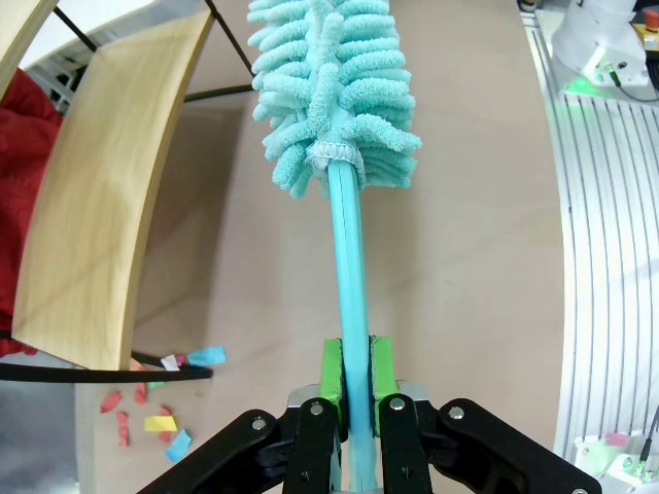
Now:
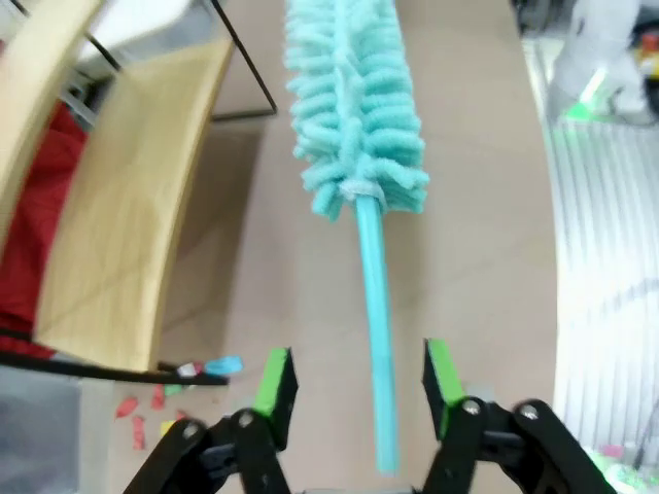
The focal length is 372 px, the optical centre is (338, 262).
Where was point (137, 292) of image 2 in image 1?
[107, 284]
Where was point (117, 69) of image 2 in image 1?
[94, 50]
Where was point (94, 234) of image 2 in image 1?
[65, 222]
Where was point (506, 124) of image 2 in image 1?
[505, 94]
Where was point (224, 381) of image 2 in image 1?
[208, 373]
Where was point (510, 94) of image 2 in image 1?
[509, 63]
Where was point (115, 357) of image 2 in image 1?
[88, 354]
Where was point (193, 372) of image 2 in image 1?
[174, 364]
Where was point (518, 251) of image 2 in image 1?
[521, 231]
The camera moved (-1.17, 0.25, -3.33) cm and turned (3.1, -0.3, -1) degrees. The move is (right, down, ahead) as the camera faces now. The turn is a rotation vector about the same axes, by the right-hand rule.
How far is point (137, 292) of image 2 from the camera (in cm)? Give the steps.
Match in image 1: (107, 284)
Lens distortion: too large to triangulate
Depth ≈ 31.7 cm
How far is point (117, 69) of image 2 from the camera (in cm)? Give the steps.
Match in image 1: (94, 50)
Lens distortion: too large to triangulate
Depth ≈ 43.6 cm
